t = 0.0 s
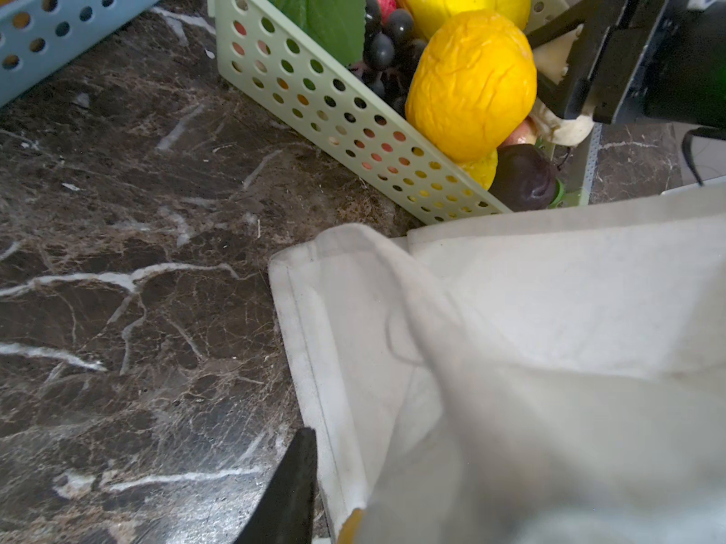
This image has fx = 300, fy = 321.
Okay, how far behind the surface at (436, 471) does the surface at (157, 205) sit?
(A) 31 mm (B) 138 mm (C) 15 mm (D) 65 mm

(A)

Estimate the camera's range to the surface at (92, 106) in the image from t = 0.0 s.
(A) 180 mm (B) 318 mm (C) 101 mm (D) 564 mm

(A)

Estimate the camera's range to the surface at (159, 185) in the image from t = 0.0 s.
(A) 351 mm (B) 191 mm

(B)

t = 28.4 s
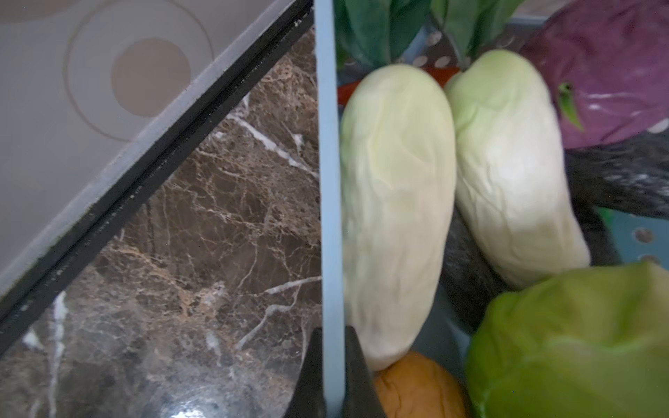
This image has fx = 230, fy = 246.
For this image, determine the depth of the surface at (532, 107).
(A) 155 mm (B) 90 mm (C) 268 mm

(B)

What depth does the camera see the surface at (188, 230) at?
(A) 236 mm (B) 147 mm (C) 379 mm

(B)

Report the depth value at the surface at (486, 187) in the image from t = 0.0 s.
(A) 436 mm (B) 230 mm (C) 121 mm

(B)

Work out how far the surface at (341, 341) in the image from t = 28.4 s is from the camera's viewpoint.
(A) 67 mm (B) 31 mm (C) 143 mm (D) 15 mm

(A)

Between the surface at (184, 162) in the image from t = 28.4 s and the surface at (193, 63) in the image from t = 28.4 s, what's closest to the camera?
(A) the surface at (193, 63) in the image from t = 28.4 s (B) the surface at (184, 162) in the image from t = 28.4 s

(B)

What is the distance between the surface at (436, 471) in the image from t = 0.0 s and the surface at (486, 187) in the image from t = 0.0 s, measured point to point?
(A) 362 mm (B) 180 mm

(B)

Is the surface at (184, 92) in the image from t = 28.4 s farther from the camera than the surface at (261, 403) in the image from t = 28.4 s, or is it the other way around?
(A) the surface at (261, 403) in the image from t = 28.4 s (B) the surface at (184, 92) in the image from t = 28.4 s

(B)

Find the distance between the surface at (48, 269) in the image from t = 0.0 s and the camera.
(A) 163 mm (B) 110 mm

(A)

